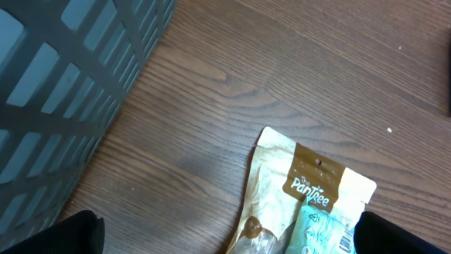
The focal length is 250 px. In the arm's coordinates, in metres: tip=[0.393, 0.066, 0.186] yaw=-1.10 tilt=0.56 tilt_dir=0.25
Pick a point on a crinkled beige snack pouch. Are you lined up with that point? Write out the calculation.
Crinkled beige snack pouch: at (294, 174)
Where the gripper would land: (197, 181)
Error right in the image ≈ 0.108 m
Error up in the image ≈ 0.009 m
Image right, in the arm's axes = (cos(yaw), sin(yaw)) = (cos(-1.10), sin(-1.10)) = (0.454, -0.891)
Image up, in the arm's axes = (-sin(yaw), cos(yaw)) = (0.891, 0.454)
Move = error right × image right + error up × image up = 0.108 × (0.454, -0.891) + 0.009 × (0.891, 0.454) = (0.057, -0.092) m
Target = tip + move = (0.393, 0.066) + (0.057, -0.092) = (0.450, -0.026) m
Length of the move = √(0.057² + (-0.092)²) = 0.108 m
Lined up (within 0.02 m)? 0.108 ≥ 0.02, so no
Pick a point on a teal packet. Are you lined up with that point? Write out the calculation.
Teal packet: at (320, 253)
Where the gripper would land: (197, 181)
Error right in the image ≈ 0.123 m
Error up in the image ≈ -0.068 m
Image right, in the arm's axes = (cos(yaw), sin(yaw)) = (cos(-1.10), sin(-1.10)) = (0.454, -0.891)
Image up, in the arm's axes = (-sin(yaw), cos(yaw)) = (0.891, 0.454)
Move = error right × image right + error up × image up = 0.123 × (0.454, -0.891) + (-0.068) × (0.891, 0.454) = (-0.005, -0.140) m
Target = tip + move = (0.393, 0.066) + (-0.005, -0.140) = (0.388, -0.074) m
Length of the move = √((-0.005)² + (-0.140)²) = 0.140 m
Lined up (within 0.02 m)? 0.140 ≥ 0.02, so no
